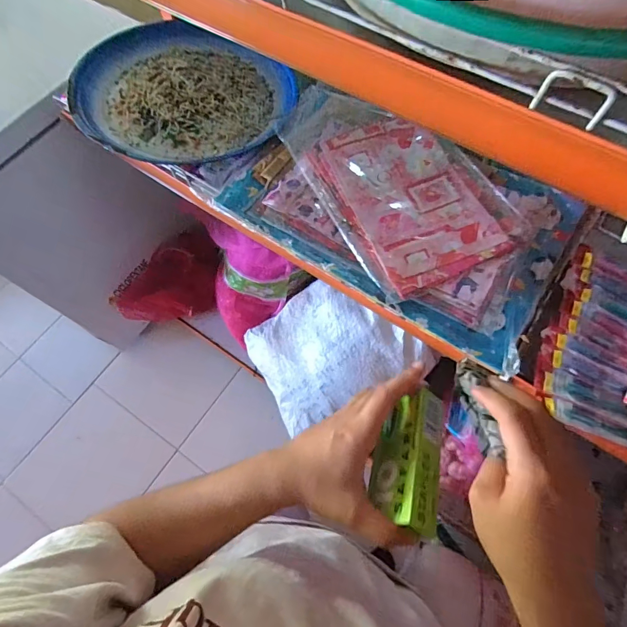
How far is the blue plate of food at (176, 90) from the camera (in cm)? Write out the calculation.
Edges: (66, 92), (298, 92)
True span: about 42.7 cm
Span in the image = 298 - 66 = 232 px
Focal length: about 390 px
Distance from the camera = focal length * true span / span in the image = 390 * 42.7 / 232 = 71.8 cm
